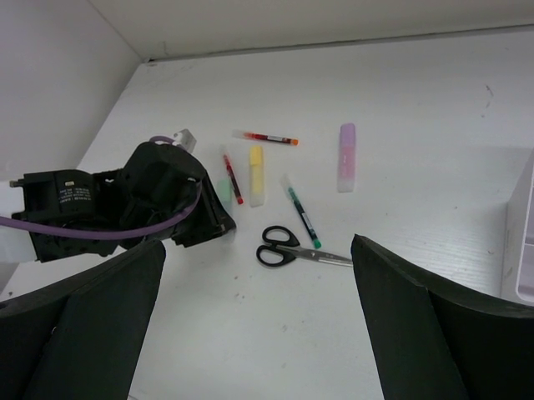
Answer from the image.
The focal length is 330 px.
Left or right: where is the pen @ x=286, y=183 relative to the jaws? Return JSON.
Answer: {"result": "right"}
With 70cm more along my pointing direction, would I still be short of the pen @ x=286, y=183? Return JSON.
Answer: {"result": false}
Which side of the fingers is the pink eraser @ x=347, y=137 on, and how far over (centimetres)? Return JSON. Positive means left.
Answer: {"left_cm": -13.4}
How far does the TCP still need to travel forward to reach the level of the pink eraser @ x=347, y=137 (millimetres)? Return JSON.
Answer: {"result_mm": 338}
